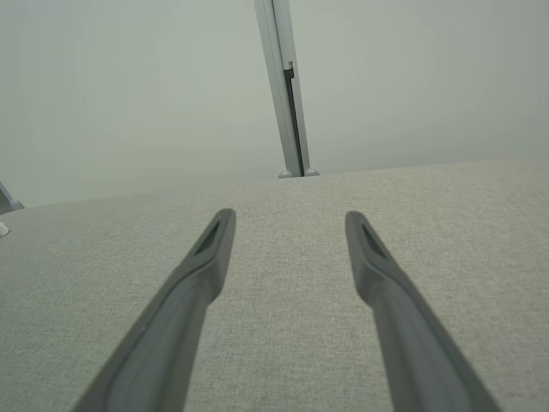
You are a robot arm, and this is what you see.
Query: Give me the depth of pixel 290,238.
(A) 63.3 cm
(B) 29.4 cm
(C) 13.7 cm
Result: (B) 29.4 cm
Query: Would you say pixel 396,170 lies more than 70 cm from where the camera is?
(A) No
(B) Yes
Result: (A) No
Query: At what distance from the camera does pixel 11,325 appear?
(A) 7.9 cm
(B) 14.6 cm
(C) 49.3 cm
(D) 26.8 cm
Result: (D) 26.8 cm
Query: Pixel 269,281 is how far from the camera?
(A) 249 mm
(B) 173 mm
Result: (A) 249 mm
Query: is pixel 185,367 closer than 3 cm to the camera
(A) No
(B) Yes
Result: (A) No
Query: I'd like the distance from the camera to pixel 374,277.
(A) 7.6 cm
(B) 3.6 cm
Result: (A) 7.6 cm
